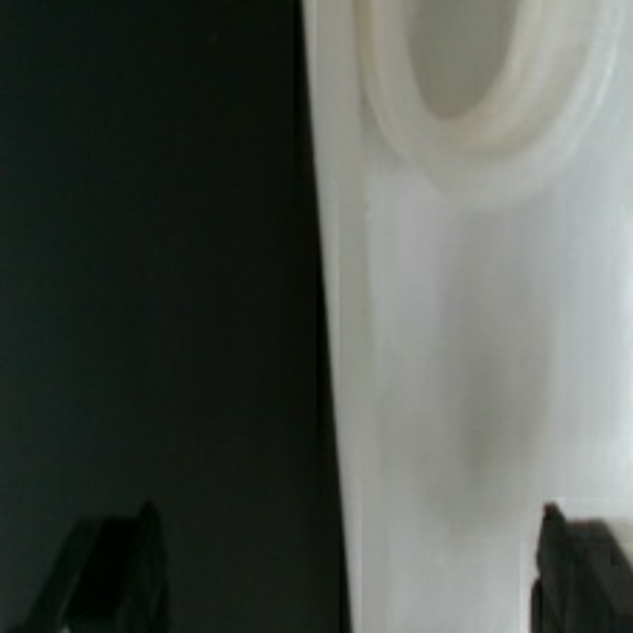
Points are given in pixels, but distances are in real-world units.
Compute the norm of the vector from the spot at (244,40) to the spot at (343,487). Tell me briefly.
I'd say 6.5 cm.

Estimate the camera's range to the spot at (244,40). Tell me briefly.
Maybe 10.0 cm.

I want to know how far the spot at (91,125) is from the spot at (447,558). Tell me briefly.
They're about 10.6 cm apart.

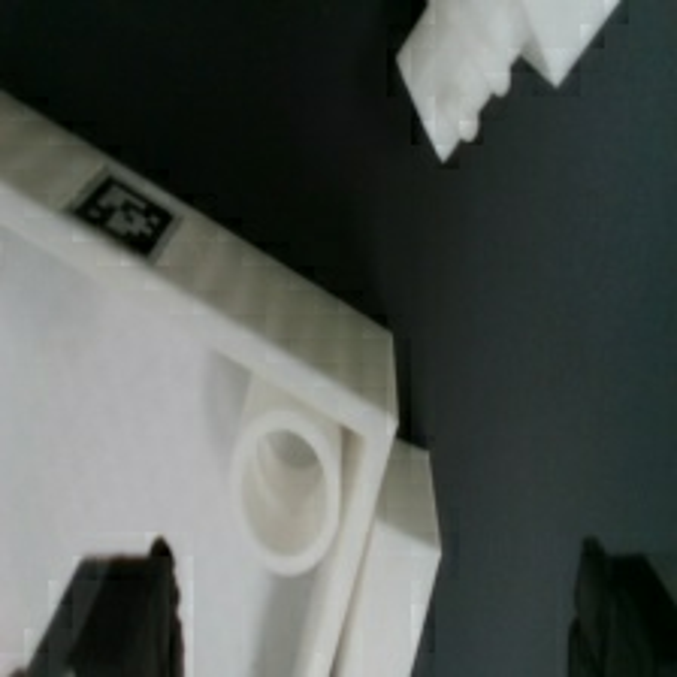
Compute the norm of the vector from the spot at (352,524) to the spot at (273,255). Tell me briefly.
I'd say 5.5 cm.

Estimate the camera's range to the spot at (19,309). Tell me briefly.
Maybe 16.2 cm.

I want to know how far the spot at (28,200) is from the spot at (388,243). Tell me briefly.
They're about 9.9 cm apart.

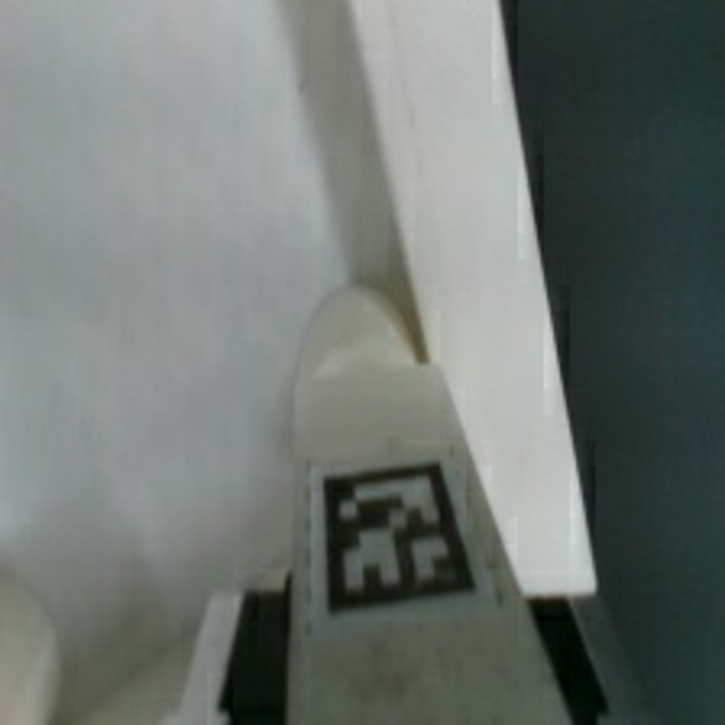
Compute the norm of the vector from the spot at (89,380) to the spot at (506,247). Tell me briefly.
I'd say 11.1 cm.

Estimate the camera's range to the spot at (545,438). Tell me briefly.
Maybe 12.3 cm.

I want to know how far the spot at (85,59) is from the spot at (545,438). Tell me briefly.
They're about 12.3 cm apart.

